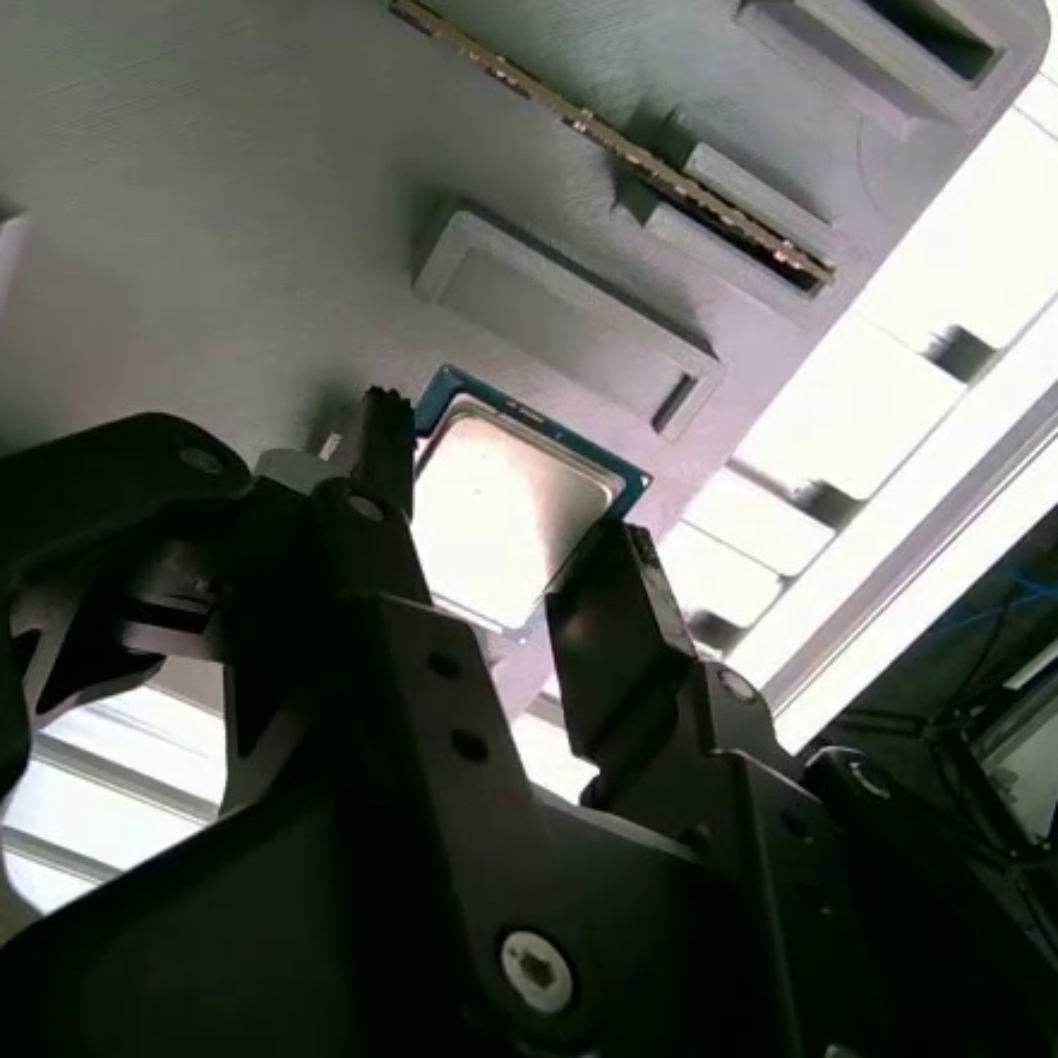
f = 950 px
Quick one: depth of the grey fixture block at column 485, row 274 in centimetres?
Answer: 16.8
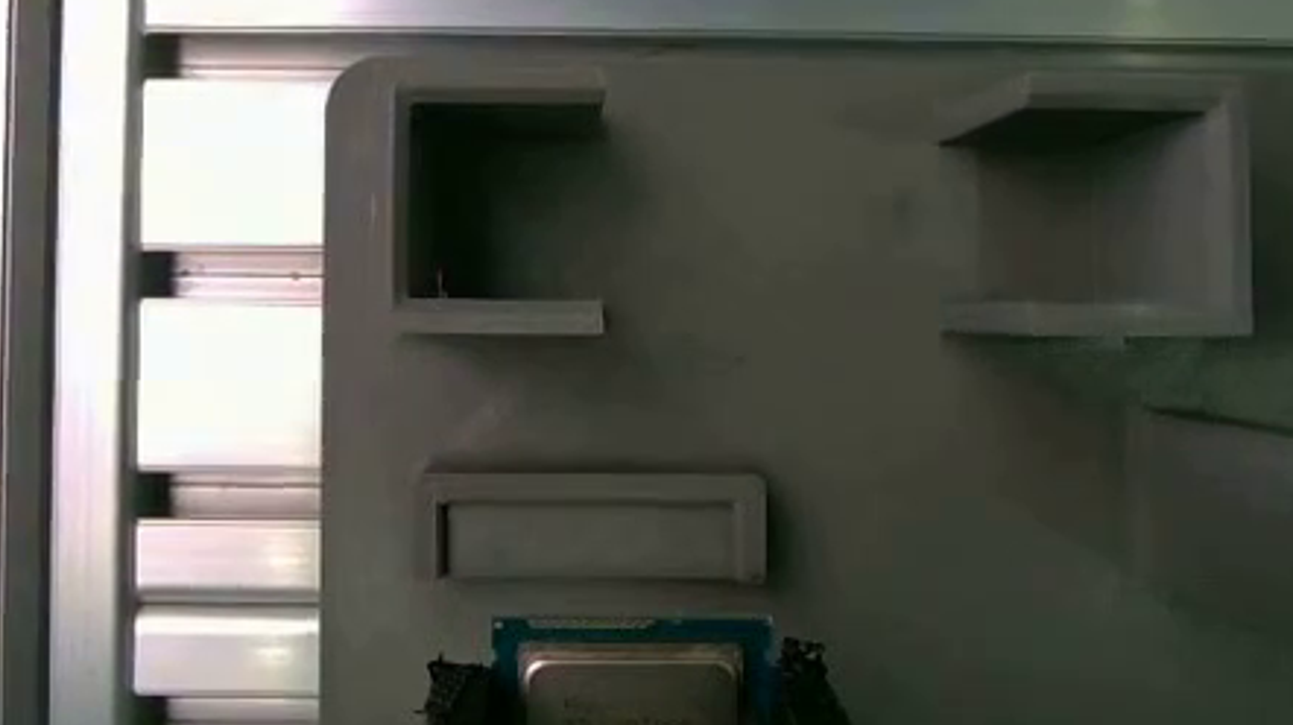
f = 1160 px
Quick one: depth of the grey fixture block at column 1095, row 182 in centimetres?
Answer: 20.0
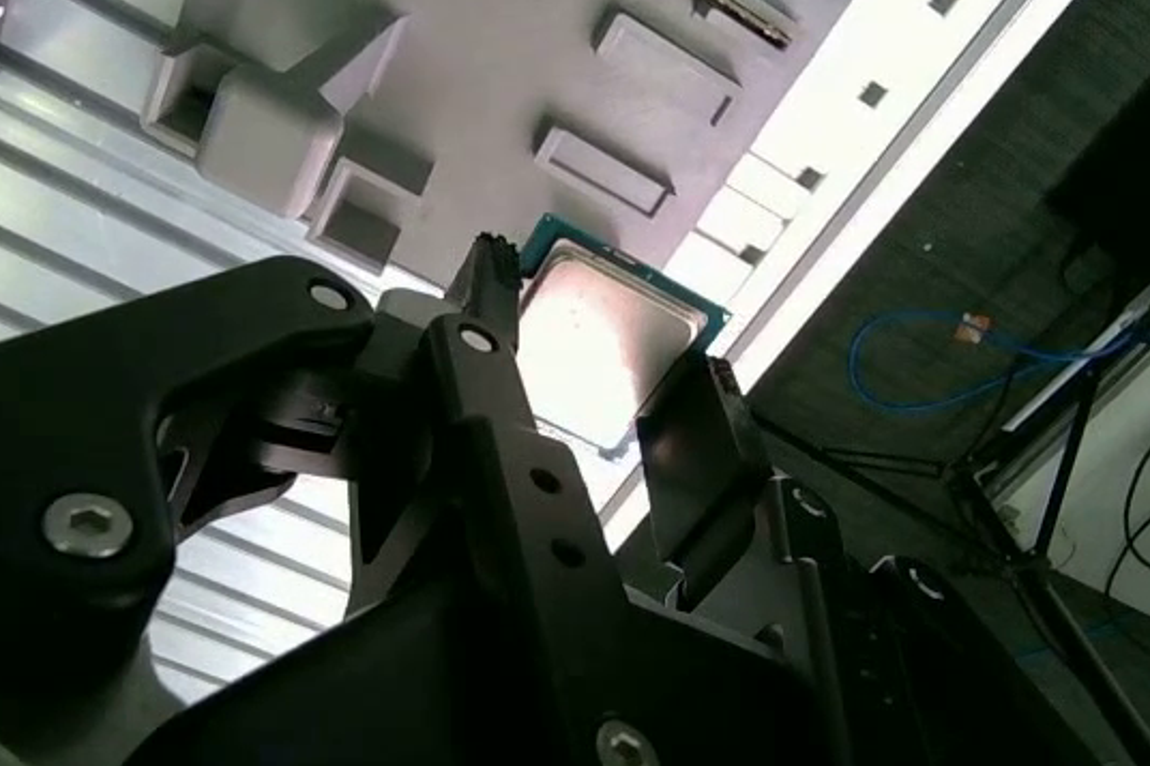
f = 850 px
Quick one: depth of the grey fixture block at column 670, row 74 in centimetres?
Answer: 31.9
